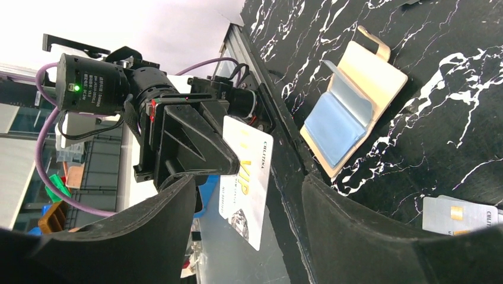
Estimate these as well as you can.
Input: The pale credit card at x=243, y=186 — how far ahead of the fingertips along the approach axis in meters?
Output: 0.012 m
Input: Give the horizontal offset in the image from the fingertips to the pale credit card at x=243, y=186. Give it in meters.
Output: left 0.004 m
